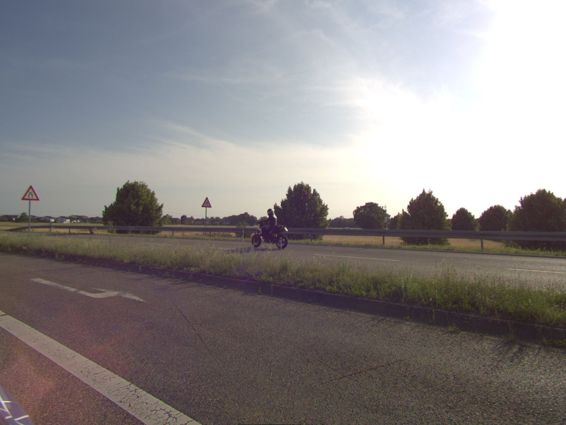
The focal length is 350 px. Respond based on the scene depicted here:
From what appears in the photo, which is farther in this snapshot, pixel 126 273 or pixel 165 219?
pixel 165 219

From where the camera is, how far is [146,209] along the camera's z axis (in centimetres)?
3564

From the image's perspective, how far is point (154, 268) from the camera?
369 inches

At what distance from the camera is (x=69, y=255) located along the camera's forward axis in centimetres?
1258

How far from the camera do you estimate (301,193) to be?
102ft

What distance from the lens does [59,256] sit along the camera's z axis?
12886mm

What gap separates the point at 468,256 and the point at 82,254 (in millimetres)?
13105

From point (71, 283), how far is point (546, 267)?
1201cm

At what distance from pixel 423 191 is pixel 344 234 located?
18621 mm

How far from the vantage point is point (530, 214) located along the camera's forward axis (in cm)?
3700

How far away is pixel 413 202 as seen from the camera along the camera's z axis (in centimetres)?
3298

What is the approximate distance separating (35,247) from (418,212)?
28.8 meters

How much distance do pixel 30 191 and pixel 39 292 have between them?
493 inches

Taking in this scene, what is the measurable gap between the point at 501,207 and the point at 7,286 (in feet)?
294

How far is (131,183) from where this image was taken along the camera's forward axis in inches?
1421

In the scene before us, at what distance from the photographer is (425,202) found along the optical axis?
3216 cm

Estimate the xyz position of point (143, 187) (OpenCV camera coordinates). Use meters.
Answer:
(-14.61, -2.52, 36.53)

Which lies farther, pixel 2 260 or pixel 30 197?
pixel 30 197

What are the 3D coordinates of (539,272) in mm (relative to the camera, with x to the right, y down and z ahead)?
(6145, 1405, 8640)

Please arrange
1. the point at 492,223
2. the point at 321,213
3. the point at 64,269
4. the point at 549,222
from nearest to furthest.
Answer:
1. the point at 64,269
2. the point at 321,213
3. the point at 549,222
4. the point at 492,223

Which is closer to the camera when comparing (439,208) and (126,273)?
(126,273)

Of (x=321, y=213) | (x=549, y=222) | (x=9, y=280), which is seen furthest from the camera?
(x=549, y=222)

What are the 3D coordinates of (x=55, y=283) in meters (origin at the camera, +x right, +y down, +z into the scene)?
(-5.39, 1.64, 8.21)
